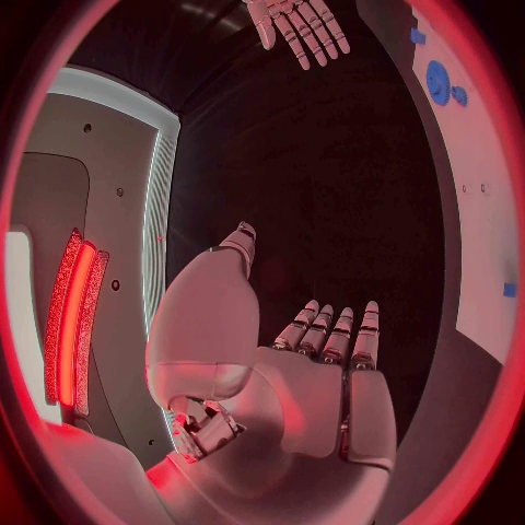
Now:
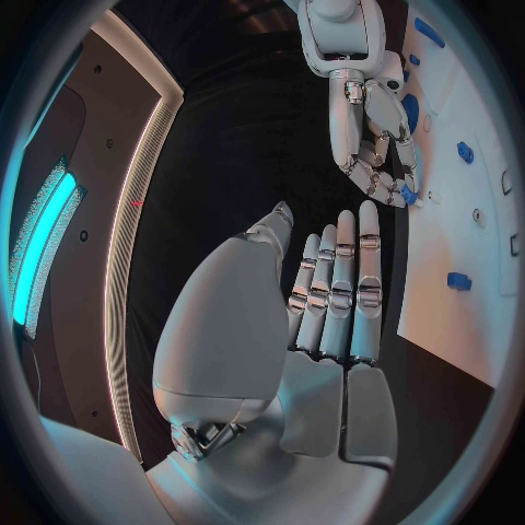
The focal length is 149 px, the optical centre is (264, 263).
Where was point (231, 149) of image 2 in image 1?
[241, 157]
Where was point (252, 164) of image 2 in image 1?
[267, 166]
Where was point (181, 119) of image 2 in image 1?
[183, 144]
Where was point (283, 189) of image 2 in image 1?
[306, 184]
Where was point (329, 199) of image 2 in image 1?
[357, 181]
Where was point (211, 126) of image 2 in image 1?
[215, 140]
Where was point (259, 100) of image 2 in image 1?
[257, 97]
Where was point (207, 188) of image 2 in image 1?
[226, 205]
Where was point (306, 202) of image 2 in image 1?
[334, 191]
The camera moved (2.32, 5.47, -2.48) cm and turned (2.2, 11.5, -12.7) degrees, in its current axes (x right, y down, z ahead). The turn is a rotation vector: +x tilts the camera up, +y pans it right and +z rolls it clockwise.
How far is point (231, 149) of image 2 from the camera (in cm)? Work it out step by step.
Match in image 1: (241, 157)
Lens distortion: too large to triangulate
Depth ~ 76.1 cm
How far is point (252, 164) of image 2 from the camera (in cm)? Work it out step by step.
Match in image 1: (267, 166)
Lens distortion: too large to triangulate
Depth ~ 69.7 cm
